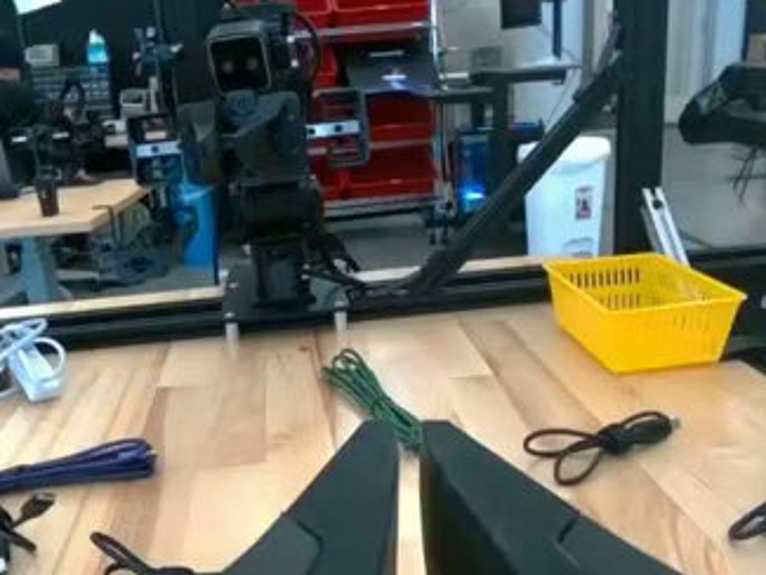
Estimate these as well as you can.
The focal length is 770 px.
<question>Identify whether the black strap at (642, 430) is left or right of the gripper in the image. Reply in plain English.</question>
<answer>The black strap at (642, 430)? right.</answer>
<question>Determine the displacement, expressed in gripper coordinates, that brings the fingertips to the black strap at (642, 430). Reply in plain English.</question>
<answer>The gripper should go 7.2 inches right, 6.8 inches down and 13.5 inches forward.</answer>
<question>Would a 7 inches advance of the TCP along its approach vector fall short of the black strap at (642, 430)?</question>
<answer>yes</answer>
